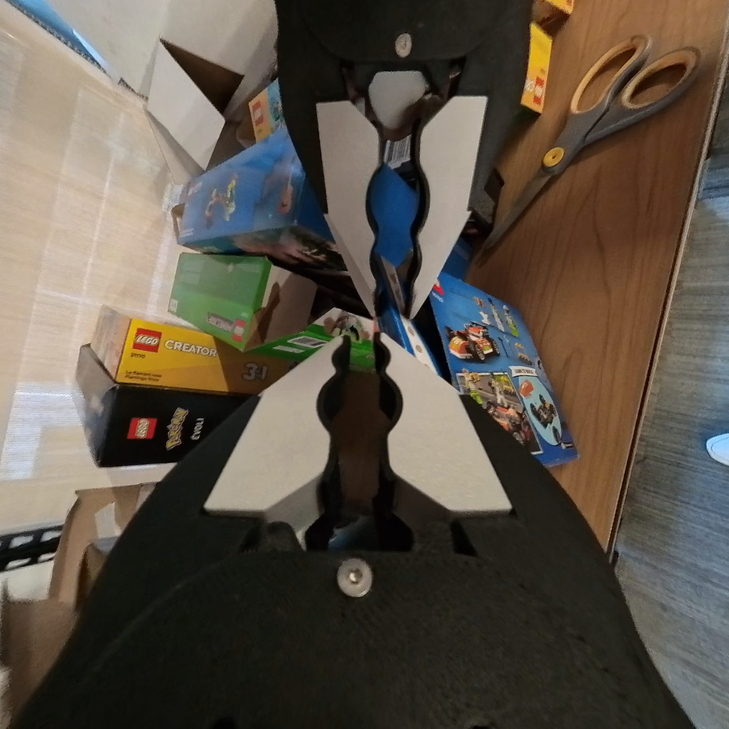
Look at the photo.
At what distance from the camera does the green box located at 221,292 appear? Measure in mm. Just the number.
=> 329
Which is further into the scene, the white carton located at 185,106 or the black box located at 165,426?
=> white carton
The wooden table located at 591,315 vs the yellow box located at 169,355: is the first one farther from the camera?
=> No.
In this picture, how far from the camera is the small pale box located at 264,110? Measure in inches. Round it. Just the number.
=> 14
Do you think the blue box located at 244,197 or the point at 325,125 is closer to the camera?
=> point at 325,125
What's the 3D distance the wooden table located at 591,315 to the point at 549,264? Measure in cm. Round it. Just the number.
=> 6
